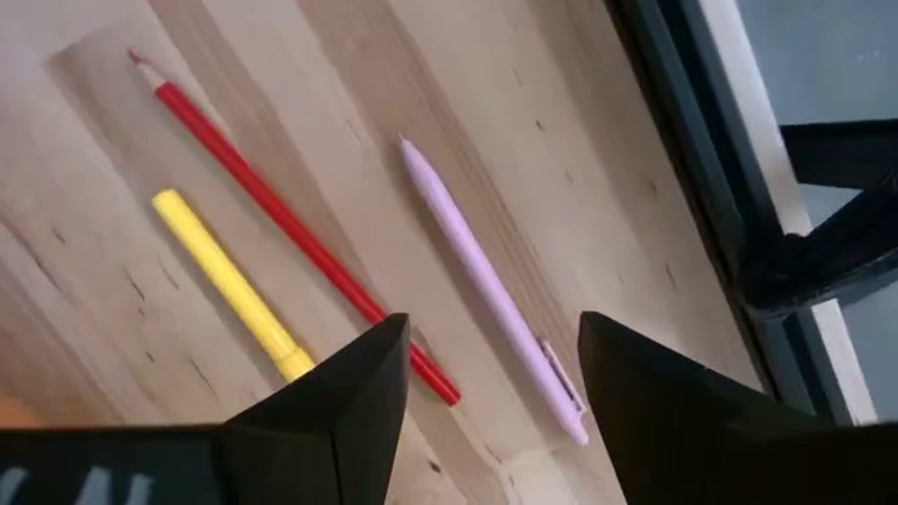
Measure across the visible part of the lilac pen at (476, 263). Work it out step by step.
True span ≈ 15.2 cm
Edge pixels: (400, 138), (585, 442)
Span in pixels = √((585 - 400)² + (442 - 138)²) = 356 px
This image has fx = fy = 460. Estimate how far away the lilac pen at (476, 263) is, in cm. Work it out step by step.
Distance from the camera = focal length × true span / span in pixels = 460 × 15.2 / 356 = 19.6 cm
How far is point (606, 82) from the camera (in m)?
0.171
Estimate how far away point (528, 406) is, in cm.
19.8
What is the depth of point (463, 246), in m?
0.177
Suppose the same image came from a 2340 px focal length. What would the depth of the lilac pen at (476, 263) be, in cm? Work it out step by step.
Distance from the camera = focal length × true span / span in pixels = 2340 × 15.2 / 356 = 99.9 cm
